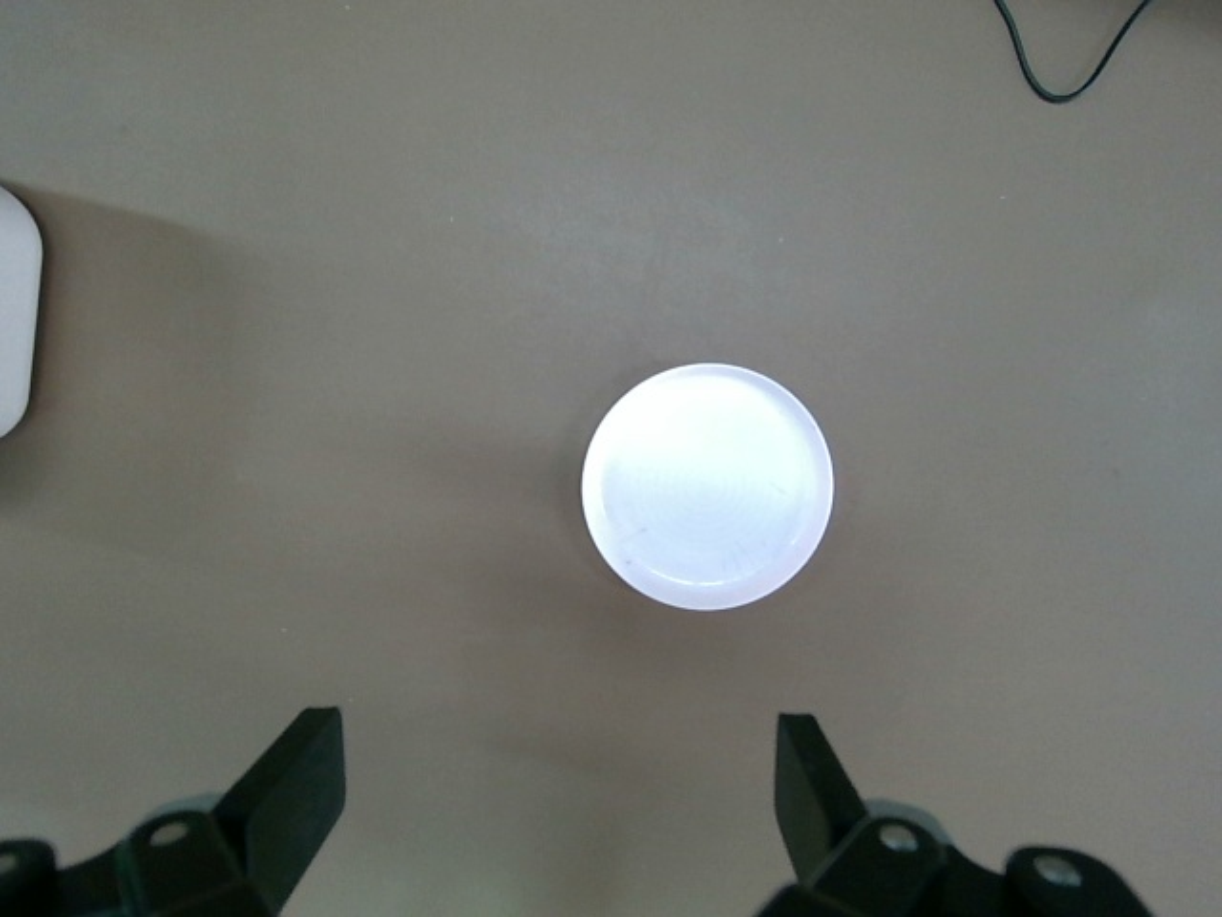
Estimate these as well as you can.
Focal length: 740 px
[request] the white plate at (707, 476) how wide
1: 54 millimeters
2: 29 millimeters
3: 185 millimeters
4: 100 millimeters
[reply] 3
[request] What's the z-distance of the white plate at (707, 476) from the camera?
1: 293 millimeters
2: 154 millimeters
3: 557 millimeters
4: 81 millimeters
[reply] 3
